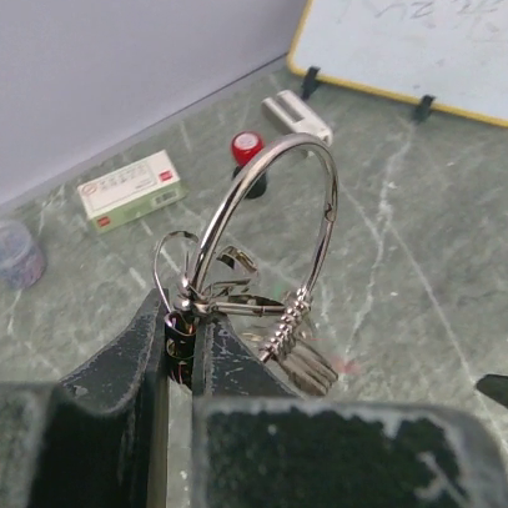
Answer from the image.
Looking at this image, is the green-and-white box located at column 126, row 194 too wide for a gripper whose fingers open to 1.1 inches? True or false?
true
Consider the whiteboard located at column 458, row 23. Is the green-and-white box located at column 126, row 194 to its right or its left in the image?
left
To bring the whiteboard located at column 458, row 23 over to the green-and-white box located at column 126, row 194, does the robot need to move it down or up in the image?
down
